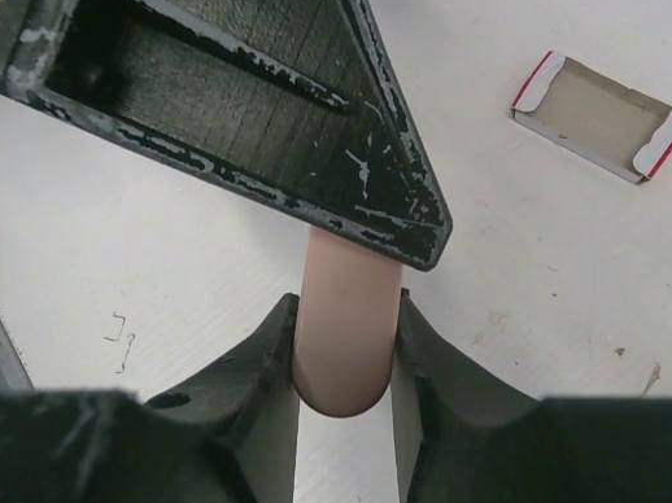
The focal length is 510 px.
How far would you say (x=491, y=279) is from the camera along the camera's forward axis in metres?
0.23

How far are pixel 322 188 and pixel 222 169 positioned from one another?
2.0 cm

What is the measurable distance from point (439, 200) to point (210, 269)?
0.18 metres

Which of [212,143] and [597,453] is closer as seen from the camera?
[597,453]

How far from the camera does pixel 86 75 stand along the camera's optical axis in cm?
8.7

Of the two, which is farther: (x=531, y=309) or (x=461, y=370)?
(x=531, y=309)

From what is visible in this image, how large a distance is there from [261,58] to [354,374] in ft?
0.22

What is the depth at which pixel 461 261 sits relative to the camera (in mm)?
238

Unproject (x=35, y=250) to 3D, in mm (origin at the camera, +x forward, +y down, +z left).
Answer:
(288, 0, 169)

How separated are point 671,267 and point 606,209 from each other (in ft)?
0.12

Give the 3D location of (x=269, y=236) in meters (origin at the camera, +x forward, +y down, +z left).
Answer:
(0.261, -0.008, 0.034)

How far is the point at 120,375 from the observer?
256 mm

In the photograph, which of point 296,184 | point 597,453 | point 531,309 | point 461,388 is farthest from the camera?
point 531,309

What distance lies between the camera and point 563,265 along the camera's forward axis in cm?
22.8

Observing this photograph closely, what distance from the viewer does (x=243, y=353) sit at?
99mm

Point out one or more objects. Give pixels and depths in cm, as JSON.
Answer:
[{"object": "pink stapler", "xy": [344, 346], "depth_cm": 10.8}]

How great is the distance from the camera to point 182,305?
0.854ft

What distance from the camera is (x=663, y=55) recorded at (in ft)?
0.81
